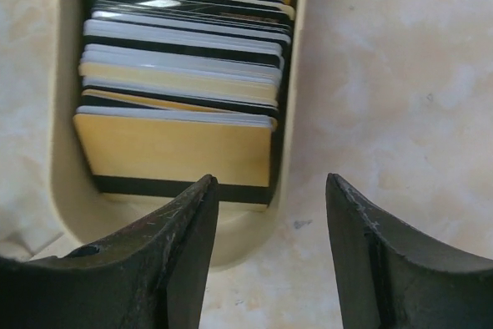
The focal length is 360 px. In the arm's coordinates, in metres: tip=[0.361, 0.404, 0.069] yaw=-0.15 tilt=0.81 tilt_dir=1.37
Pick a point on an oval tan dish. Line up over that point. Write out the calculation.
Oval tan dish: at (93, 216)
Going straight down, the gripper lands at: (270, 173)
Gap right in the image ≈ -0.081 m
Gap up in the image ≈ -0.019 m
Image right, in the arm's axes = (cos(yaw), sin(yaw)) = (cos(-0.15), sin(-0.15)) = (0.989, -0.149)
Image up, in the arm's axes = (-sin(yaw), cos(yaw)) = (0.149, 0.989)
Move = gap right × image right + gap up × image up = -0.081 × (0.989, -0.149) + (-0.019) × (0.149, 0.989) = (-0.083, -0.007) m
Goal = tip + move = (0.361, 0.404) + (-0.083, -0.007) = (0.278, 0.397) m
Length of the move = √((-0.083)² + (-0.007)²) = 0.083 m
Already lined up (within 0.02 m)? 0.083 ≥ 0.02, so no
